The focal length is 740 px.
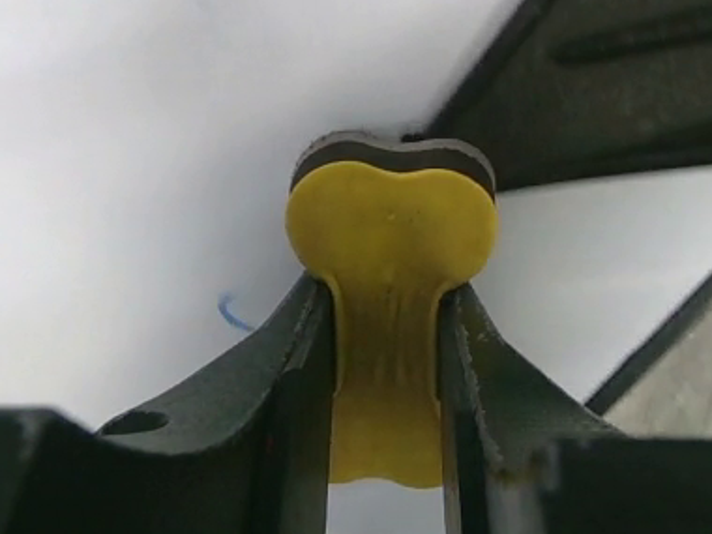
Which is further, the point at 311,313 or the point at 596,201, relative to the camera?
the point at 596,201

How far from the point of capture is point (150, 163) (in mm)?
174

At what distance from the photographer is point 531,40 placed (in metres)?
0.13

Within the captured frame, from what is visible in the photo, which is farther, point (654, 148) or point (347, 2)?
point (347, 2)

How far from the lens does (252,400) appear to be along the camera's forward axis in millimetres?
87

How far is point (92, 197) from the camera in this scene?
0.18 m

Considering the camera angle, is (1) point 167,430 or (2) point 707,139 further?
(2) point 707,139

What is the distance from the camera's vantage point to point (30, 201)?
179 mm

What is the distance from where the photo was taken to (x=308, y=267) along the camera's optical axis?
0.13m

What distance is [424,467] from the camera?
0.481 ft

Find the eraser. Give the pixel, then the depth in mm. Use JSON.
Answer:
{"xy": [390, 227], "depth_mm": 126}

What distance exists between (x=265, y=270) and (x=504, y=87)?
3.53 inches

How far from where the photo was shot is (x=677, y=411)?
34.3cm

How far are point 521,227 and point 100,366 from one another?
0.12 metres

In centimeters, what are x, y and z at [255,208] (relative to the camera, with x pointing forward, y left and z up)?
(18.5, 2.5, 1.5)

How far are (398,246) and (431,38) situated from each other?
0.189 ft

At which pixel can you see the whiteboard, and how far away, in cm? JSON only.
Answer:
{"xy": [90, 124], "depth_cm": 16.7}

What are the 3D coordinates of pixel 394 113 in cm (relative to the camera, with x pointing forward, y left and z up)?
(17.0, -0.9, 3.6)
